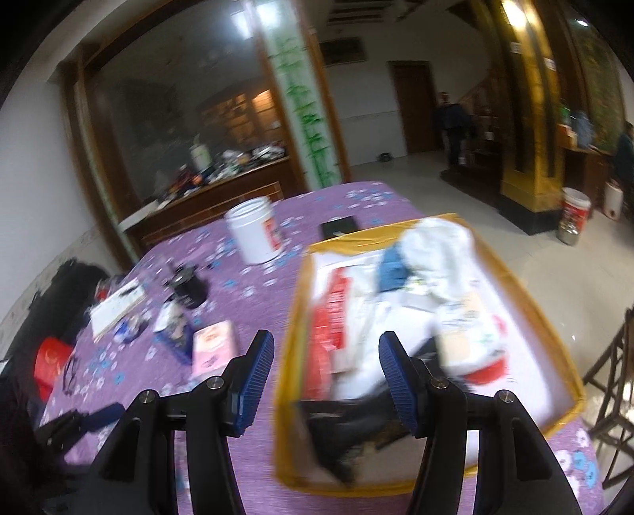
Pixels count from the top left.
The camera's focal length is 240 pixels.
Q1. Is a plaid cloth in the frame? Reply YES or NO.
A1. NO.

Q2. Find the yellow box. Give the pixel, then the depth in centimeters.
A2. (287, 357), 20.7 centimeters

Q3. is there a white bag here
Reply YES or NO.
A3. YES.

